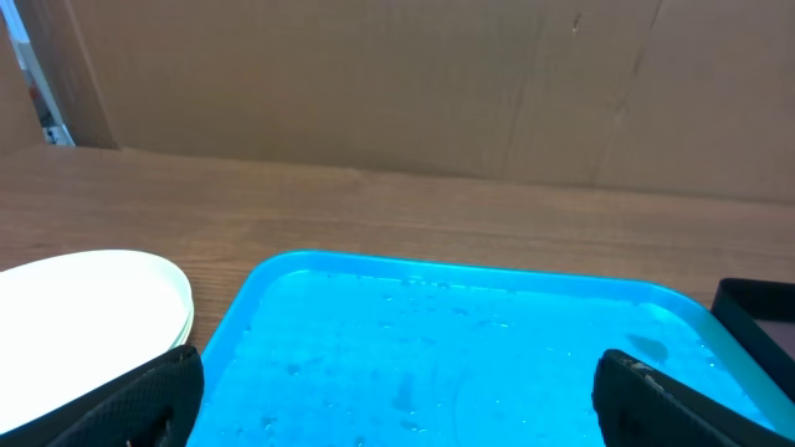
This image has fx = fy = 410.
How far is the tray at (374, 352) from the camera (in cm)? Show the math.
Actual span ≈ 41.0 cm
Opposite edges: (206, 348), (740, 348)
Span in pixels = 740 - 206 = 534 px
Depth = focal length × actual span / span in pixels = 410 × 41.0 / 534 = 31.5 cm
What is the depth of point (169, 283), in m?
0.318
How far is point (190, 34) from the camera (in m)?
0.546
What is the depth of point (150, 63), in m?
0.577
